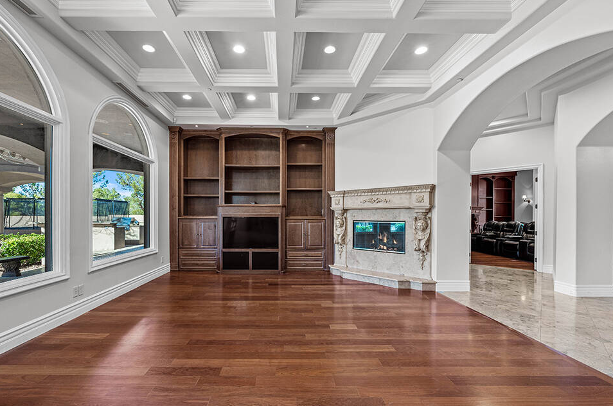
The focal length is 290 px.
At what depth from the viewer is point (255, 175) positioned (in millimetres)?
6050

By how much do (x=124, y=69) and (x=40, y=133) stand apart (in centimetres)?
139

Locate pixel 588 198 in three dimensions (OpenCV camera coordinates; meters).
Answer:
(3.84, -0.03, 4.38)

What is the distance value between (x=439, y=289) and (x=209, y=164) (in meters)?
4.77

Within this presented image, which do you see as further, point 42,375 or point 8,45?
point 8,45

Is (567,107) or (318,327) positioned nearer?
(318,327)

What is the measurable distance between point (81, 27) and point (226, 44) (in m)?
1.40

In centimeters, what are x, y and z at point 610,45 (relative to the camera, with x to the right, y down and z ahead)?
(255, -132, 278)

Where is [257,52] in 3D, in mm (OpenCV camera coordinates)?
(-623, -1797, 3529)

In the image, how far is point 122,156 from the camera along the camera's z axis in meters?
3.95

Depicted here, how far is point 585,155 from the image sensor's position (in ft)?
14.5

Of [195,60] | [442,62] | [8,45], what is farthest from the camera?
[442,62]

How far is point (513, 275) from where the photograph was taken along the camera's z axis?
5.68 meters

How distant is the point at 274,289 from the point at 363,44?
3416 mm

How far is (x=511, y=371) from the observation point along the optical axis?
2133 millimetres

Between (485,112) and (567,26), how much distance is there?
1.36 m

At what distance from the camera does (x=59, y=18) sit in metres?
2.47

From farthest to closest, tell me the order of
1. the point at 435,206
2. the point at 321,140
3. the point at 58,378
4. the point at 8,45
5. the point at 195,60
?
the point at 321,140 > the point at 435,206 > the point at 195,60 > the point at 8,45 > the point at 58,378

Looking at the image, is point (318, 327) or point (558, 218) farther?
point (558, 218)

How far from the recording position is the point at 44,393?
1.58 meters

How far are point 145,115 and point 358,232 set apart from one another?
422 centimetres

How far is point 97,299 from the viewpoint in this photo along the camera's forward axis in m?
3.16

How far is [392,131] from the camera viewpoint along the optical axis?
5.10 metres
